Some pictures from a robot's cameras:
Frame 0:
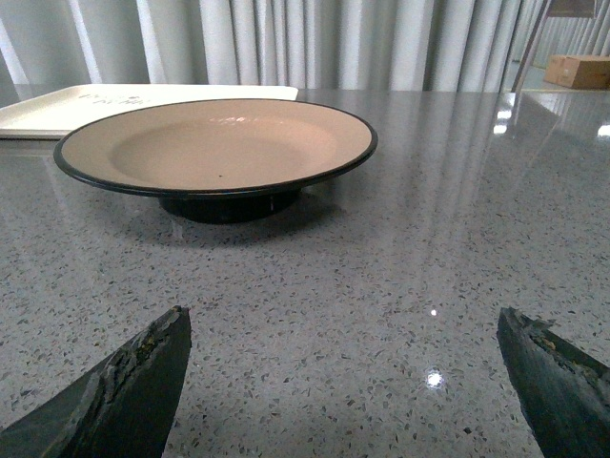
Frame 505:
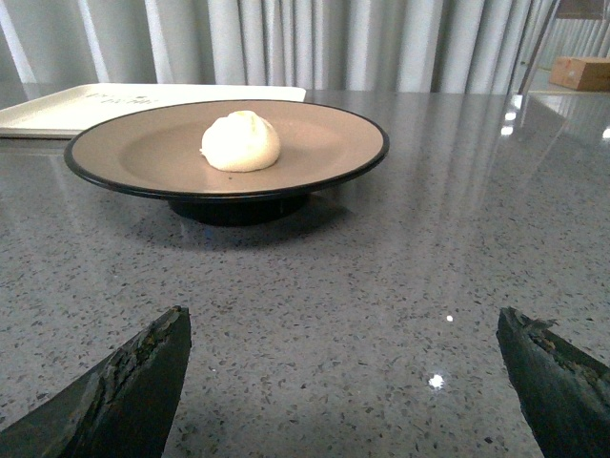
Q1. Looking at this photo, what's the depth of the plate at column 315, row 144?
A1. 32 centimetres

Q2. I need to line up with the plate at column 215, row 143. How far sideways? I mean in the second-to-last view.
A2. Left by 9 centimetres

